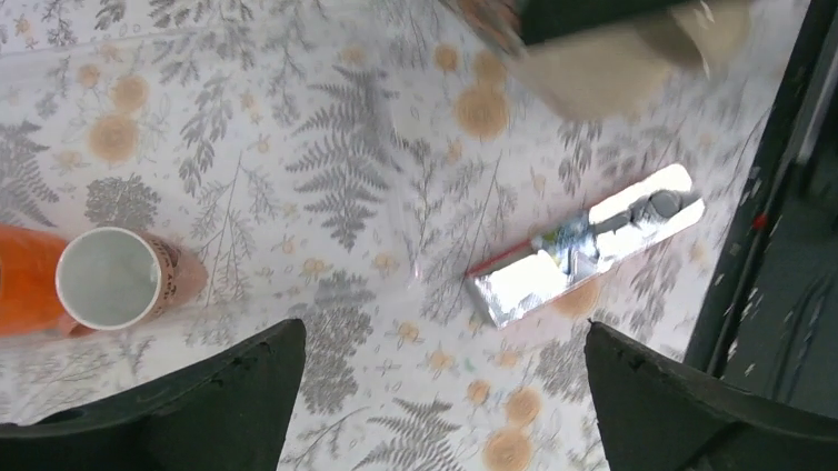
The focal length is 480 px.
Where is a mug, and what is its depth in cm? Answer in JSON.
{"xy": [127, 274], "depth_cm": 36.3}
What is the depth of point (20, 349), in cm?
39.8
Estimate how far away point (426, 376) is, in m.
0.403
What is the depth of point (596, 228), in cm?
36.6
